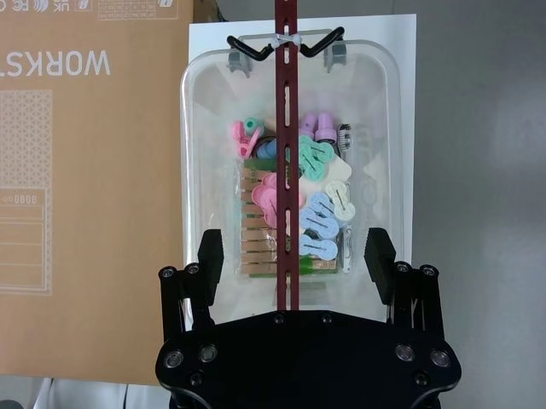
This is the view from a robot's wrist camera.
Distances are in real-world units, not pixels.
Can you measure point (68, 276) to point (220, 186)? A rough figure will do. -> Going straight from point (68, 276) to point (220, 186) covers 12 in.
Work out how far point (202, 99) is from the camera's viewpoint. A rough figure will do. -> The camera is separated from point (202, 99) by 14 in.
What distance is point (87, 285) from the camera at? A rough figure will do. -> Along the camera's viewing axis, point (87, 285) is 21 in out.
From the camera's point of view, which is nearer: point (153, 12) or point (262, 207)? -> Comparing point (153, 12) with point (262, 207), the nearer to the camera is point (262, 207).
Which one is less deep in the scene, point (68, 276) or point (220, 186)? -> Looking at point (68, 276) and point (220, 186), the camera sits closer to point (220, 186).
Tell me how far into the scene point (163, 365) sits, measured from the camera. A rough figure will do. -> The distance from the camera to point (163, 365) comes out to 4 in.
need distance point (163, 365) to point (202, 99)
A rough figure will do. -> The distance from point (163, 365) to point (202, 99) is 12 in.
